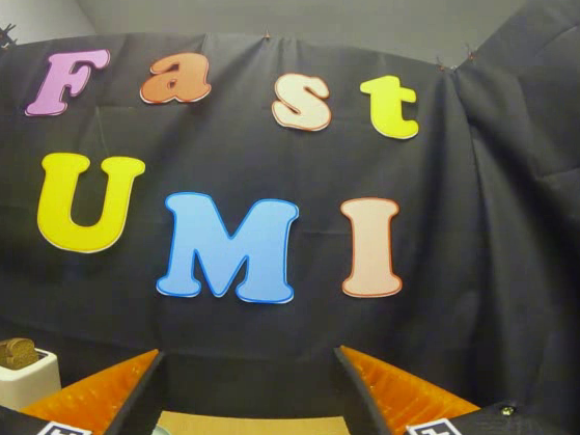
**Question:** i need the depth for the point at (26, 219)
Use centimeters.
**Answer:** around 70.9 centimeters

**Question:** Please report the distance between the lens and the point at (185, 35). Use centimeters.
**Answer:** around 100.5 centimeters

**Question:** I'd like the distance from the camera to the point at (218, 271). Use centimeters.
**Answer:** around 80.1 centimeters

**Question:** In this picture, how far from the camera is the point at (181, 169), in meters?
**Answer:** around 0.855 meters

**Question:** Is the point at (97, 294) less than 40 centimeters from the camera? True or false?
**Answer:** false

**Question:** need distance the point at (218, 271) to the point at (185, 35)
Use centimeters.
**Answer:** around 94.5 centimeters

